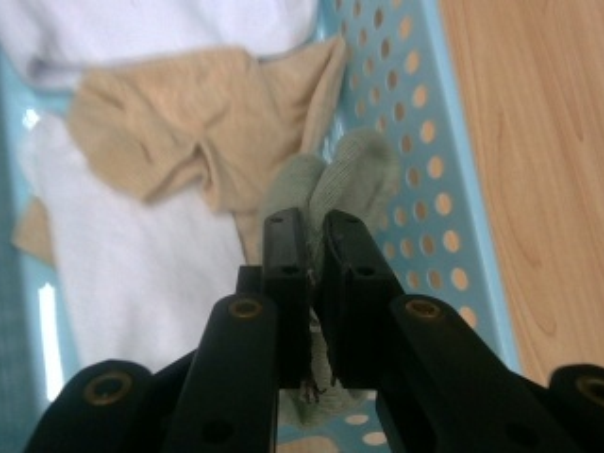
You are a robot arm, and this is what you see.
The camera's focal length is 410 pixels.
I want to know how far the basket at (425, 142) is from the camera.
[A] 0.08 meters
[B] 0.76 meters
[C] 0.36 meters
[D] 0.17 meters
[D]

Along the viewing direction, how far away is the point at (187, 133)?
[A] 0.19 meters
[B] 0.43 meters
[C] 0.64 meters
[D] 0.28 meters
[A]

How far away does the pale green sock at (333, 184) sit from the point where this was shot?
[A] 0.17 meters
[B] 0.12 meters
[B]

